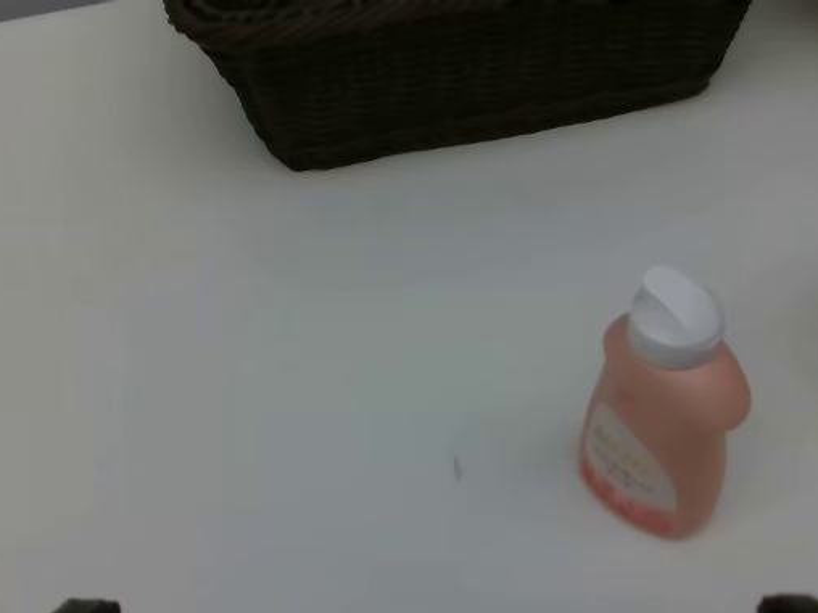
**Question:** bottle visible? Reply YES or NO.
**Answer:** YES

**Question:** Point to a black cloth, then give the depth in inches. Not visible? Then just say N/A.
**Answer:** N/A

